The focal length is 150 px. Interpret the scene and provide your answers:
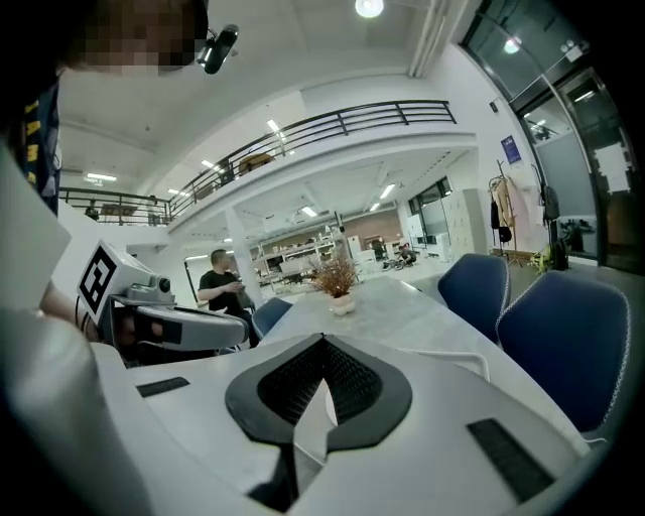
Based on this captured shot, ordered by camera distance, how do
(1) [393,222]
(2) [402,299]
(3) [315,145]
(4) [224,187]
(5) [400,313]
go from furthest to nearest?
(1) [393,222]
(4) [224,187]
(3) [315,145]
(2) [402,299]
(5) [400,313]

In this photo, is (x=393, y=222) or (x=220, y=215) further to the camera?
(x=393, y=222)

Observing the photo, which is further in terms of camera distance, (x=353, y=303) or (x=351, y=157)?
(x=351, y=157)

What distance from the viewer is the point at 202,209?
9.010ft

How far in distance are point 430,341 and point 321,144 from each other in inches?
116.24

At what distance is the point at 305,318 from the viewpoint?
66.6cm

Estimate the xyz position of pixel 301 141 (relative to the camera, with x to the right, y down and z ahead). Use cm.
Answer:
(-44.4, -238.5, 257.7)

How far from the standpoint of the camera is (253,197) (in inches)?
104.47

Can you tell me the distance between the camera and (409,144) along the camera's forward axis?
2121 mm

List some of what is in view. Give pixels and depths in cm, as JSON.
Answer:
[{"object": "railed mezzanine", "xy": [333, 121], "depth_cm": 240.3}]

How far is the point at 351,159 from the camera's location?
90.54 inches

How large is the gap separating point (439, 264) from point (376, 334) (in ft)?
14.661

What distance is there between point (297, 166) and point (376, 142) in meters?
1.456

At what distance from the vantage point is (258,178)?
98.94 inches

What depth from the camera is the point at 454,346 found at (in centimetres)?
25.8

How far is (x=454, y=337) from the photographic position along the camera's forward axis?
28.3 cm

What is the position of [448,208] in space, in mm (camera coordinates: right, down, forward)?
(3103, -1309, 3052)

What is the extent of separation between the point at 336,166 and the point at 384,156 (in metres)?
0.913
